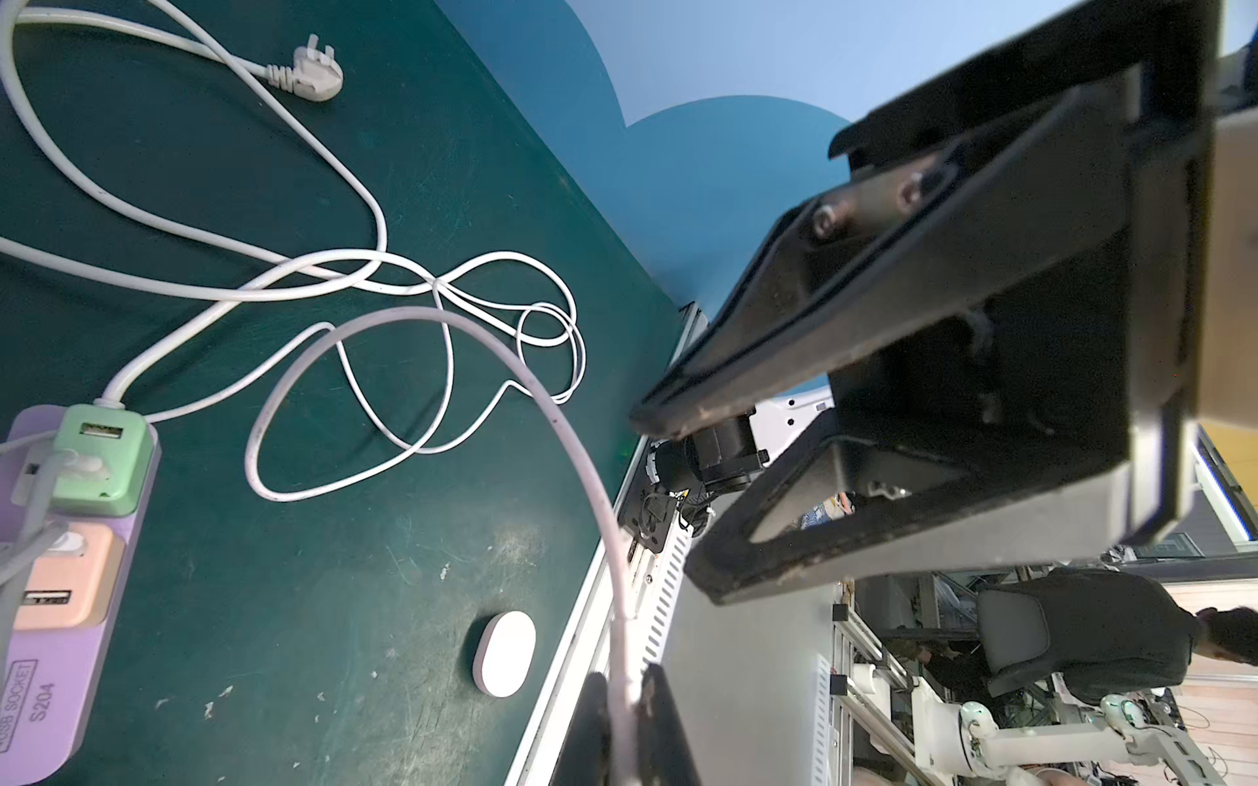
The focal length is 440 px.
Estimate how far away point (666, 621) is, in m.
0.494
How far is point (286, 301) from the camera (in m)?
0.322
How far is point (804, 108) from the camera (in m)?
0.496
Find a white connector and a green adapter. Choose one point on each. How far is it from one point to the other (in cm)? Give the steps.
White connector: at (312, 80), depth ~ 36.1 cm
Green adapter: at (98, 486), depth ~ 18.9 cm
Offset across the image ~ 29.0 cm
Depth offset = 36.1 - 18.9 = 17.2 cm
Total distance = sqrt(offset across the image**2 + depth offset**2) = sqrt(29.0**2 + 17.2**2) = 33.7 cm
